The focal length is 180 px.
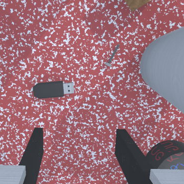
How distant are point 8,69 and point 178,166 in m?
0.239

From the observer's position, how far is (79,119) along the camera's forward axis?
0.215 m

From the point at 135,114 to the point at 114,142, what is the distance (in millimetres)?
42

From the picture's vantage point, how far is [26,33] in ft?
0.604

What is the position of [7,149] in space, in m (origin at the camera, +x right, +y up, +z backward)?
(-0.108, -0.074, -0.210)

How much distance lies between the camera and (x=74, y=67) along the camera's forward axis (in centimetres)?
20.0

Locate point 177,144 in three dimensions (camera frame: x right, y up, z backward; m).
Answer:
(0.096, -0.061, -0.227)

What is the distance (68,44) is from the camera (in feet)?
0.635

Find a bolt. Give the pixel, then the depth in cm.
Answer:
(112, 55), 19.9 cm

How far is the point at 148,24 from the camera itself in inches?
7.95

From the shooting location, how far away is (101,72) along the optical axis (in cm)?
20.6

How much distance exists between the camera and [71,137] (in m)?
0.219

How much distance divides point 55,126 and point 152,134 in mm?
119

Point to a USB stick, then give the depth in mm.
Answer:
(53, 89), 194 mm

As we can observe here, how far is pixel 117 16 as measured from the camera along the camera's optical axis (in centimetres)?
19.5
